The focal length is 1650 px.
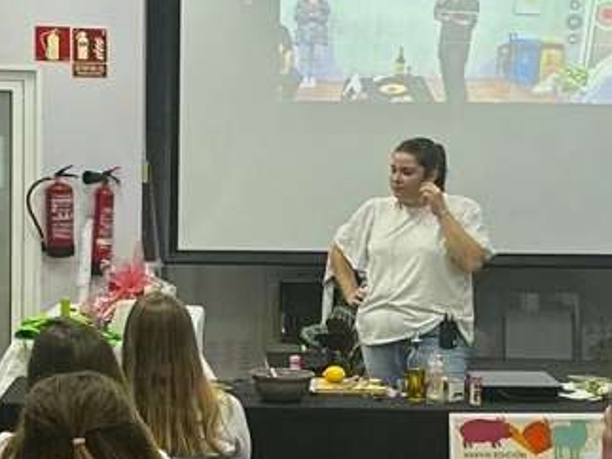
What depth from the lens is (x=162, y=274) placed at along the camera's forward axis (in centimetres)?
899

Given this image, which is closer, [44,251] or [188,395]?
[188,395]

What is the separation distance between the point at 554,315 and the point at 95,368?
230 inches

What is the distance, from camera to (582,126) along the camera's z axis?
28.8 ft

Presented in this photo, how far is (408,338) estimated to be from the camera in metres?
6.27

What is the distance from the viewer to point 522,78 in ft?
28.7

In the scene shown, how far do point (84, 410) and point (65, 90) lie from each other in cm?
570

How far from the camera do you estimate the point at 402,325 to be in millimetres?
6260

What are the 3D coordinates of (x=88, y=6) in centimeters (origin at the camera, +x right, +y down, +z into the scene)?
(-112, -114, 848)

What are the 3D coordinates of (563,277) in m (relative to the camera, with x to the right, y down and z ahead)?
(1.43, 0.27, 9.32)

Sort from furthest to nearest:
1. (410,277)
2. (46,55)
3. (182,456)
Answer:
1. (46,55)
2. (410,277)
3. (182,456)

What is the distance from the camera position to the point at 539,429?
4.91m

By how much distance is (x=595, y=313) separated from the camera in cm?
937

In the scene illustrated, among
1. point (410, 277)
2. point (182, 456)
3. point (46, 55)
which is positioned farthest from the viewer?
point (46, 55)

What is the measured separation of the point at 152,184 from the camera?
8984 millimetres

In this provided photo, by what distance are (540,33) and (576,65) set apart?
254 millimetres

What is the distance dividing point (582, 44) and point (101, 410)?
6178 millimetres

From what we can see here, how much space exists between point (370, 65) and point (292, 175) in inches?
27.5

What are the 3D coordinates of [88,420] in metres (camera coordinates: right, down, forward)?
(-0.39, 0.34, 2.96)

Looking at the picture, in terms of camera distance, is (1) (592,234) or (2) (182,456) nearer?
(2) (182,456)

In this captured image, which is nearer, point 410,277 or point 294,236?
point 410,277

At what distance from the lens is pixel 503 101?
8727mm

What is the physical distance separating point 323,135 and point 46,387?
5.81 m
